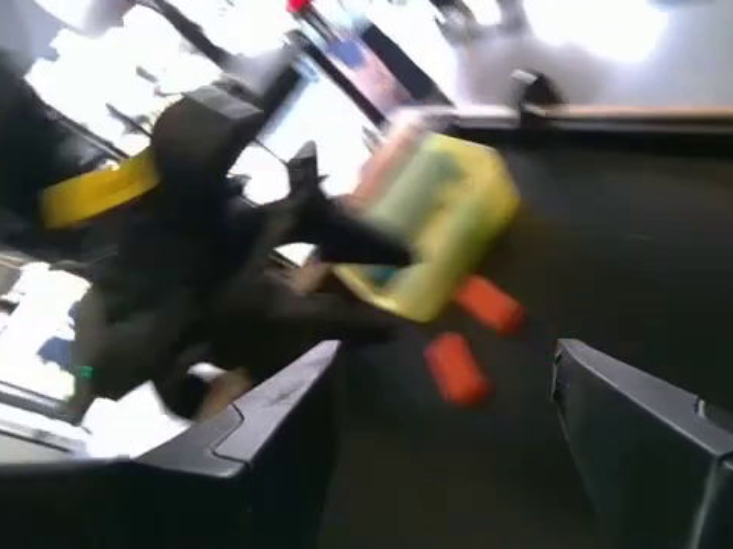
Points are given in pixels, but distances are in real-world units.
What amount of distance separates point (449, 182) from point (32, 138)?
1.419 ft

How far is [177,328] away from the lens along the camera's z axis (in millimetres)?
223

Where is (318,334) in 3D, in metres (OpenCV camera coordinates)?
(-0.023, 0.029, 0.244)

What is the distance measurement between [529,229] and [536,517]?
0.261 m

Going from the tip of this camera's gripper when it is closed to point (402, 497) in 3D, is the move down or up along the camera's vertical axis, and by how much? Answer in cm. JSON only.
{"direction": "down", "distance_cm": 17.2}

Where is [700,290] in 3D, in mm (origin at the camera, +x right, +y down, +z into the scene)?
(237, 11, 331)

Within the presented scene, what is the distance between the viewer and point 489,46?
2.290 meters

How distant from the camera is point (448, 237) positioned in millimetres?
476

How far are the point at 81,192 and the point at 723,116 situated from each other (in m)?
0.439

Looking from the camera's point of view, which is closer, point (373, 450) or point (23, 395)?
point (373, 450)

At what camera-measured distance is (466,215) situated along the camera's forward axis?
0.477 metres

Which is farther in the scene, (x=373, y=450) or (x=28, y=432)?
(x=28, y=432)

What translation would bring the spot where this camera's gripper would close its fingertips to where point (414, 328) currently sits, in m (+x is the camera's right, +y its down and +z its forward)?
(0.032, 0.038, 0.408)

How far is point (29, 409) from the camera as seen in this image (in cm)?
288.8

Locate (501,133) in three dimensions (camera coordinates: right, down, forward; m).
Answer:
(0.158, -0.165, 0.565)

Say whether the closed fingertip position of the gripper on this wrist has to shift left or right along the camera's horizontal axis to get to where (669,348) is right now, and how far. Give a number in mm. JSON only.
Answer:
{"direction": "right", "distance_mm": 191}

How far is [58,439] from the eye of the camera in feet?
9.817

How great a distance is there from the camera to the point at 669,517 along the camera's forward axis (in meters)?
0.064

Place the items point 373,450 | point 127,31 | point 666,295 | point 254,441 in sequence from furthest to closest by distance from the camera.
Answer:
point 127,31, point 373,450, point 666,295, point 254,441

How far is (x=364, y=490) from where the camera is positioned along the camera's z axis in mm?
451

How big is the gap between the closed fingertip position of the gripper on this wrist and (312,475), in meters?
0.041

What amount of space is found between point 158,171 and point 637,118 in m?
0.399

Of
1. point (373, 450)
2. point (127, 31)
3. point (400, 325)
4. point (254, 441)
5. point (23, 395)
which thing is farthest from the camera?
point (23, 395)

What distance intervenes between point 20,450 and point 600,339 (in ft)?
11.118

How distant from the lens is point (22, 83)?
8.81 inches

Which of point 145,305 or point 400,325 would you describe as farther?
point 400,325

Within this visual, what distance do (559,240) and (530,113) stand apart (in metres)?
0.174
